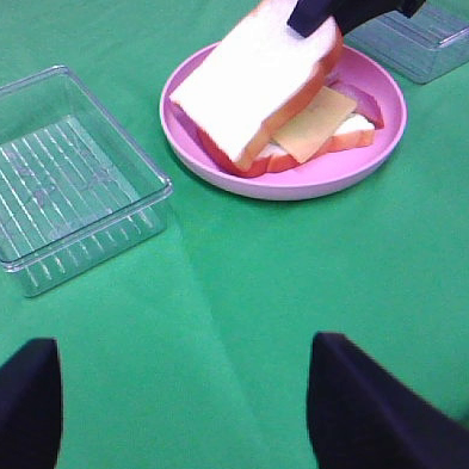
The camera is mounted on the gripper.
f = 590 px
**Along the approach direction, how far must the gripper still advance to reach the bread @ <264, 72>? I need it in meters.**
0.383

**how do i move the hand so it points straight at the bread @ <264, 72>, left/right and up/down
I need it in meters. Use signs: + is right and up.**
[0.072, 0.017]

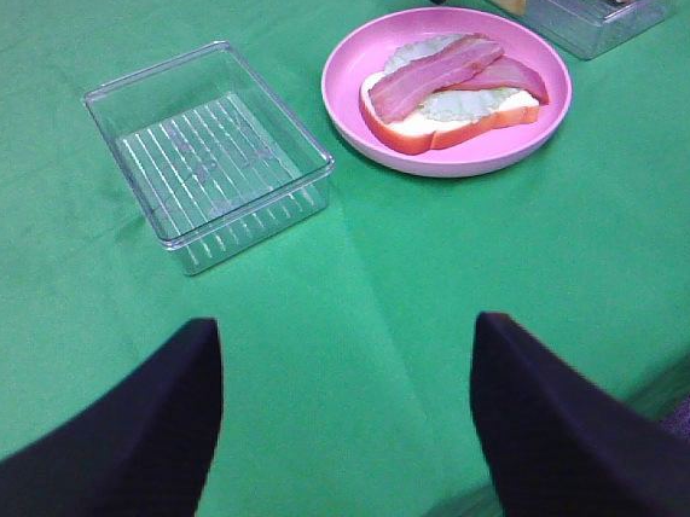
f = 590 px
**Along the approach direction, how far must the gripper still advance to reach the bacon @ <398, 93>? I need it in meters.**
0.402

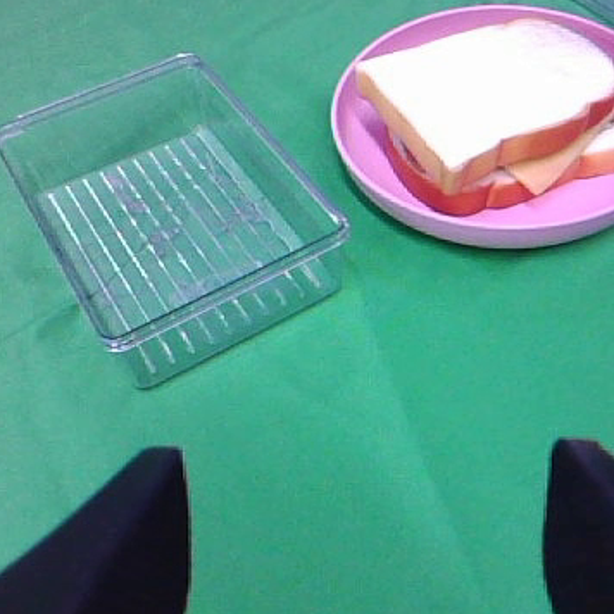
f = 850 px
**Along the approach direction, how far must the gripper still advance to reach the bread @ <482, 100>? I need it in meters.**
0.389

